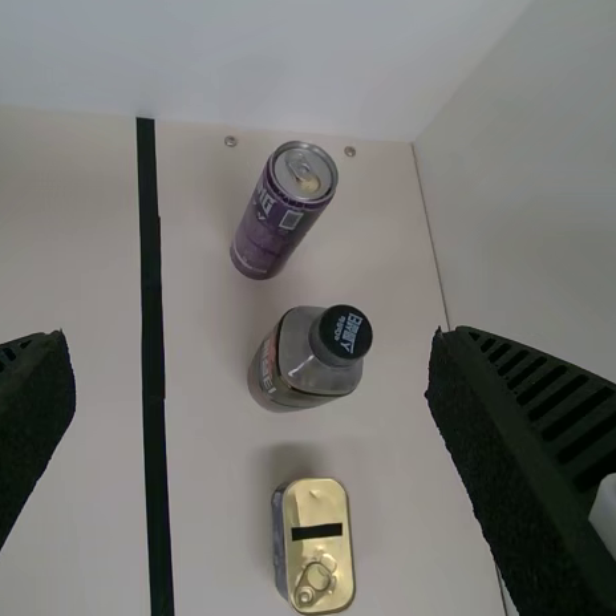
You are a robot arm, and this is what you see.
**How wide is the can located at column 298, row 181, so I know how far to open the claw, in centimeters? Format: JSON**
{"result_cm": 5.5}

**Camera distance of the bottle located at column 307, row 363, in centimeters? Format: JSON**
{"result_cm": 36.0}

